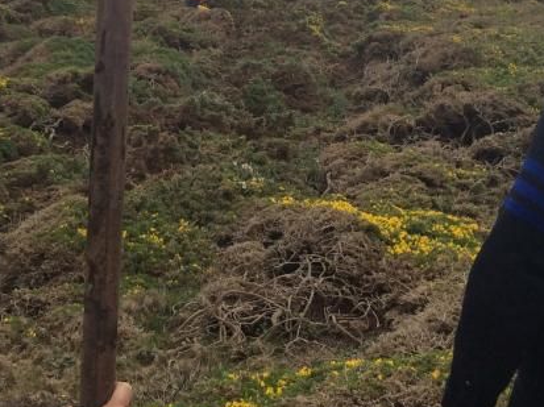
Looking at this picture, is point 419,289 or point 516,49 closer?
point 419,289

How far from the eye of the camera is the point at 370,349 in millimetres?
6283

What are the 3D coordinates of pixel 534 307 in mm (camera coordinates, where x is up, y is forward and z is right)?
(-240, 2128, 606)

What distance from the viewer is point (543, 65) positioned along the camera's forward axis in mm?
14460

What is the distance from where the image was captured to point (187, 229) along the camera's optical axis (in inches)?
336

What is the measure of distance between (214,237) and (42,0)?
12.2 m

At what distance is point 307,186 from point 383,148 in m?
1.38

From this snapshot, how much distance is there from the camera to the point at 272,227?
808cm

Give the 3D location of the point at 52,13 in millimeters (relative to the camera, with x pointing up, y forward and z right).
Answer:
(4210, 18084, -4861)

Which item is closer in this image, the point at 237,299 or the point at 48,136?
the point at 237,299

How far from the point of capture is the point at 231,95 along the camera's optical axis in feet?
46.0

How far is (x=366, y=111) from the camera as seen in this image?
44.0 feet

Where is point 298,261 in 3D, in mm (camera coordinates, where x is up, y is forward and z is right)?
(-492, 7428, 211)

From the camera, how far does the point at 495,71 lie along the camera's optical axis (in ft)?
44.9

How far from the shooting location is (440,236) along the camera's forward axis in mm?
7906

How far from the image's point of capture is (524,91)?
12.3 metres

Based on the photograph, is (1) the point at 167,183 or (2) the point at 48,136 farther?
(2) the point at 48,136

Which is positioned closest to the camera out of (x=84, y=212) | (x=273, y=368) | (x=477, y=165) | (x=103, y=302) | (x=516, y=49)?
(x=103, y=302)

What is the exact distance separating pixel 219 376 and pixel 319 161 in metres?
5.01

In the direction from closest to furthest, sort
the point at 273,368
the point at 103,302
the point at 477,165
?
the point at 103,302 < the point at 273,368 < the point at 477,165

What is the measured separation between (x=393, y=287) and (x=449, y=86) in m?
6.39

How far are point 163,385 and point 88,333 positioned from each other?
3895 millimetres

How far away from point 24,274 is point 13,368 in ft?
5.28
